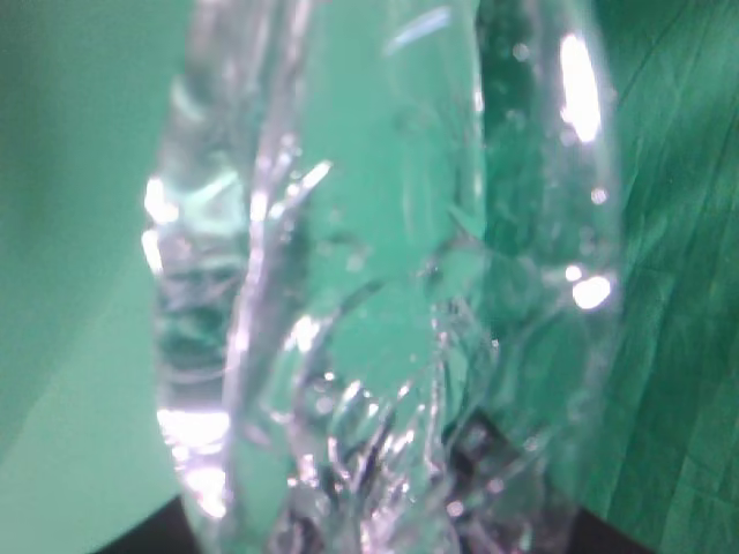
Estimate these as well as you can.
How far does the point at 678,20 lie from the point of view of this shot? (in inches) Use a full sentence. The camera is separated from the point at 678,20 by 13.9 in.
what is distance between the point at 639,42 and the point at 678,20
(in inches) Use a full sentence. The straight-line distance between the point at 639,42 and the point at 678,20 is 1.0 in.
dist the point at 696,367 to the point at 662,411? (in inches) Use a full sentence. The point at 696,367 and the point at 662,411 are 1.2 in apart.
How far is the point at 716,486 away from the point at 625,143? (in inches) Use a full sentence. The estimated distance from the point at 625,143 to the point at 716,486 is 8.0 in.
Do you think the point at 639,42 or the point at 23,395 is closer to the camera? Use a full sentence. Looking at the point at 639,42 and the point at 23,395, the camera sits closer to the point at 23,395.
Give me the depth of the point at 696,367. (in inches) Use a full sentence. Looking through the camera, the point at 696,367 is about 12.8 in away.
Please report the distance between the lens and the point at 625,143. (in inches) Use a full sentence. Relative to the camera, the point at 625,143 sits at a depth of 13.9 in.
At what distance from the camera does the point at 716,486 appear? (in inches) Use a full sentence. The image puts the point at 716,486 at a depth of 12.3 in.
